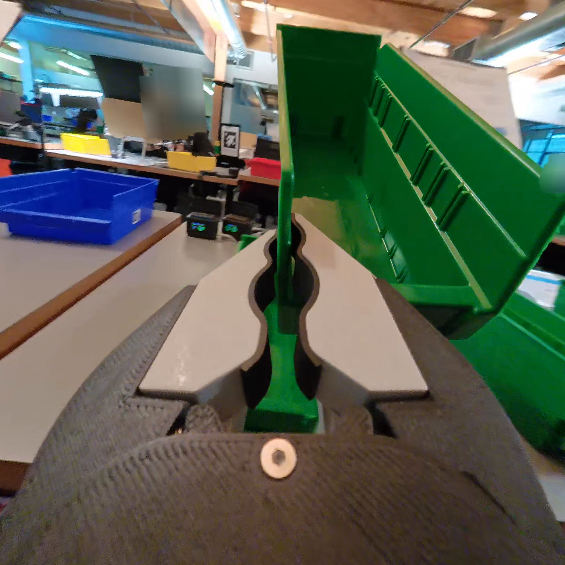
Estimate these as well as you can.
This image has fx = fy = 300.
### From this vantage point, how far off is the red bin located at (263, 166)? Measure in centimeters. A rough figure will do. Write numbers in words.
one hundred eighty-eight centimetres

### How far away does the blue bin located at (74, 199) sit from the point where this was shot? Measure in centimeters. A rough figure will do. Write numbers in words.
seventy-six centimetres

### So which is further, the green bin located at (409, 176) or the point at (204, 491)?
the green bin located at (409, 176)

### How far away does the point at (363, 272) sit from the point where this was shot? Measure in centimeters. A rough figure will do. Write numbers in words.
ten centimetres

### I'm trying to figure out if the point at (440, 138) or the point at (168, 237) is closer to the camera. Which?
the point at (440, 138)

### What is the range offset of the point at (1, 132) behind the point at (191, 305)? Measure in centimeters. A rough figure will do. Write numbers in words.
one hundred seventy-five centimetres

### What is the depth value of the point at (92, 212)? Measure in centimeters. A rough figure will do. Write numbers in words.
seventy-eight centimetres

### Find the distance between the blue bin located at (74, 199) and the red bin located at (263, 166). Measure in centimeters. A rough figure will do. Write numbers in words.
one hundred thirty-two centimetres

